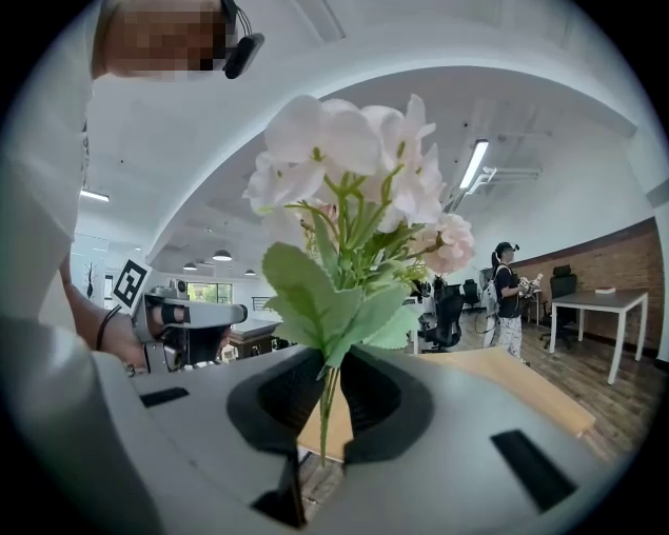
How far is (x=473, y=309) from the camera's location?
166.81 inches

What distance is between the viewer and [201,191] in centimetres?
111.0

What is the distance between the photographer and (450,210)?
3.006 m

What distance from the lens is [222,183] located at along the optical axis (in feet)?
3.642

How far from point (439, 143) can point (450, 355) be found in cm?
296.4

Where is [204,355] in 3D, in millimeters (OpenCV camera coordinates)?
(-190, 130, 176)

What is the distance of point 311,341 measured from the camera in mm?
96

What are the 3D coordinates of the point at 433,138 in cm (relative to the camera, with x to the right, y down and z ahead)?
(155.7, -202.0, 182.9)

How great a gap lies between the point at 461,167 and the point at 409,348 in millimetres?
3626

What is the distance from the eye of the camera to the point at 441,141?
1.846 m

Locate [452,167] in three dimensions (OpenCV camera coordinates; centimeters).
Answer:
(233.0, -195.9, 239.1)

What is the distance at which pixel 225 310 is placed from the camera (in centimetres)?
17.6

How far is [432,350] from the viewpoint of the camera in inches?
78.84

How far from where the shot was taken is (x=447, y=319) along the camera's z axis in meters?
1.750

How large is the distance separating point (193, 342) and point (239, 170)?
1315mm
